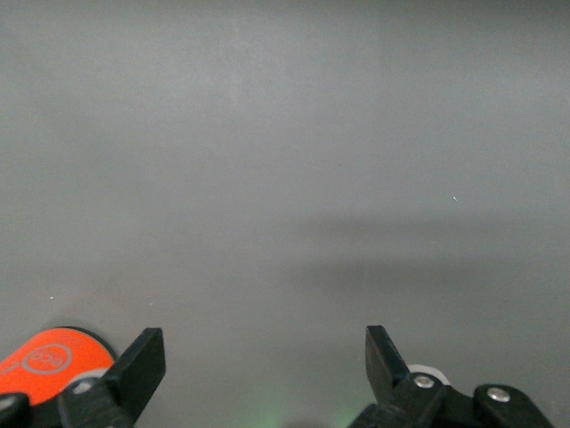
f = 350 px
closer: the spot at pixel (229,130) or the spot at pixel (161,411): The spot at pixel (229,130).
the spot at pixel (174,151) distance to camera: 547 millimeters.
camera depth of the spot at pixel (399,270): 580 millimeters.
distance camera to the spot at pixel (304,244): 575 millimeters.
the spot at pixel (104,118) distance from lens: 539 millimeters.
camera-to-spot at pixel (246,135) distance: 537 millimeters.
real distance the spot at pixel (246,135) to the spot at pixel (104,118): 225 millimeters.
